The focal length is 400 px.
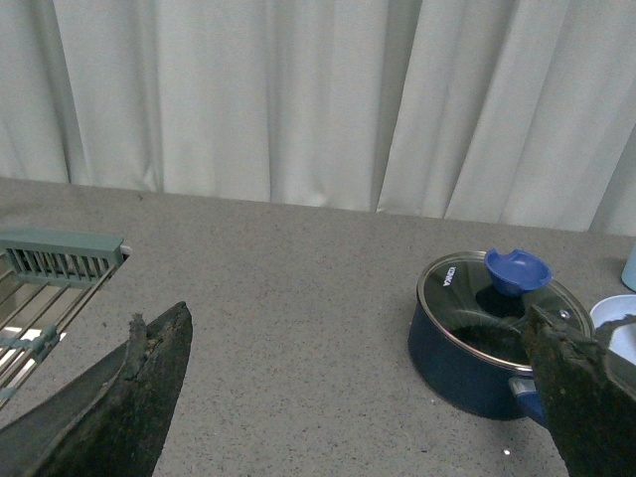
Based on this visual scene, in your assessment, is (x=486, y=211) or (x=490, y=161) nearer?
(x=490, y=161)

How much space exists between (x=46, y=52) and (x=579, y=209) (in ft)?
3.155

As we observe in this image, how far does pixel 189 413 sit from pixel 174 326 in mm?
337

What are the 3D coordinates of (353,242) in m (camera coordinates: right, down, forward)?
(0.058, -0.003, 0.646)

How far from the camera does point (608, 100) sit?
23.63 inches

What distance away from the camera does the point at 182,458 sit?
34.3 centimetres

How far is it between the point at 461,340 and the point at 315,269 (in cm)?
26.3

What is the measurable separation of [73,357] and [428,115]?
0.584 meters

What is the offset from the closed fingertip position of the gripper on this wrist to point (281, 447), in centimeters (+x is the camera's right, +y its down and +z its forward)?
(-4.2, 16.5, 25.5)

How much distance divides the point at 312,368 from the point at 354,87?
0.421 meters

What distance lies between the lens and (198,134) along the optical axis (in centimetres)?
68.3

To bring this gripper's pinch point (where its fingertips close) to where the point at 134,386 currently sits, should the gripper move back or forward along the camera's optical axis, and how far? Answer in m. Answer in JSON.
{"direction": "back", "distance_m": 0.029}

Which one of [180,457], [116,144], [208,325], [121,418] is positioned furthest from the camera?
[116,144]

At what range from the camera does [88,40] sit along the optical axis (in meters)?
0.603

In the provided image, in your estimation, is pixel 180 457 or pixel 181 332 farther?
pixel 180 457

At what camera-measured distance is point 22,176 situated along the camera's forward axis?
762 mm

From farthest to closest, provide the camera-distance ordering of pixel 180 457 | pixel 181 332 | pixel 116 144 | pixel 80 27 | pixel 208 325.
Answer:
1. pixel 116 144
2. pixel 80 27
3. pixel 208 325
4. pixel 180 457
5. pixel 181 332

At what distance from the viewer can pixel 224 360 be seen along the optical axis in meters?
0.434

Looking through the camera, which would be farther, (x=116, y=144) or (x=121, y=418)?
(x=116, y=144)

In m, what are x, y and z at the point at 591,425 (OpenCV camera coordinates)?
(0.054, 0.035, 0.077)

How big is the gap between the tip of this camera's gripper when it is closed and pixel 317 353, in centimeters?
36.3

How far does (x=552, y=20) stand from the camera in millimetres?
542

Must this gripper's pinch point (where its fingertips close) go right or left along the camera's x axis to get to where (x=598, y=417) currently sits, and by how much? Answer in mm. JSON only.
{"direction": "right", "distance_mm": 44}

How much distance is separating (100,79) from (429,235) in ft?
1.973

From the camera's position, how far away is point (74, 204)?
0.700 meters

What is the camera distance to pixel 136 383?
0.240ft

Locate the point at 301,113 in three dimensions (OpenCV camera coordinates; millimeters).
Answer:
(-26, -216, 651)
